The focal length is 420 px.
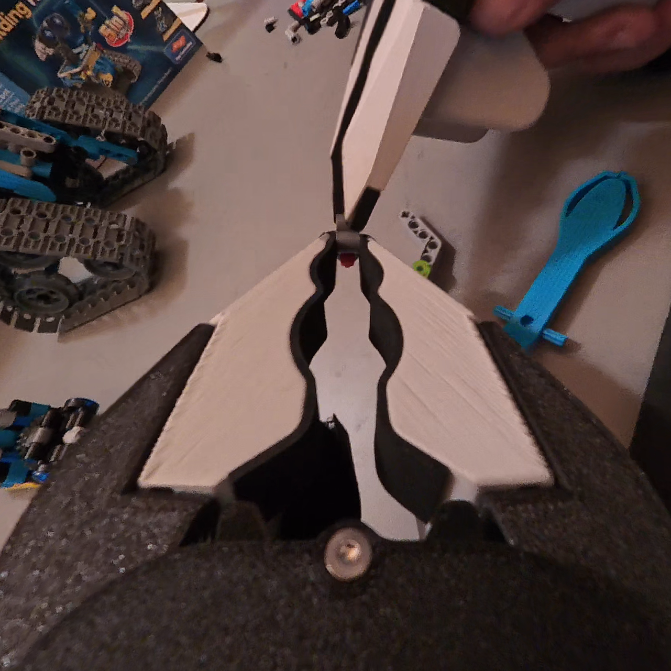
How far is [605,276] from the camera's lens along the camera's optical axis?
15.4 centimetres

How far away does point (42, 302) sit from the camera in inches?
11.83

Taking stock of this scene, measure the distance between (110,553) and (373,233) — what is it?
0.182 meters

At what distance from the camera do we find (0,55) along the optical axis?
1.056 feet

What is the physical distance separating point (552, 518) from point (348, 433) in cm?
12.5

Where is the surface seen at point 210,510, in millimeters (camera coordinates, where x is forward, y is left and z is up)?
(65, 17, -24)

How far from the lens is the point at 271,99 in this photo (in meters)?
0.304

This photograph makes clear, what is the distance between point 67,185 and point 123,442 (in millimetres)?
273

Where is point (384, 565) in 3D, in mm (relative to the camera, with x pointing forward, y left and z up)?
(55, -6, -27)

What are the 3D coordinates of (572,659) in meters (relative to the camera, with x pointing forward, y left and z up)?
(0.047, -0.025, -0.033)

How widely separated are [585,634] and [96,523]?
0.203 ft

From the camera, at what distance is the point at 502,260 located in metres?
0.176

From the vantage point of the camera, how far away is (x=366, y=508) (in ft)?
0.557

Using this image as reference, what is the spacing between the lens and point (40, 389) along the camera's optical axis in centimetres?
30.1

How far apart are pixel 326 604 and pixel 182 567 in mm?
18

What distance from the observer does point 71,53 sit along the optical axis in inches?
13.67

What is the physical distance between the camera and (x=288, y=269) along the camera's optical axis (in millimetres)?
113
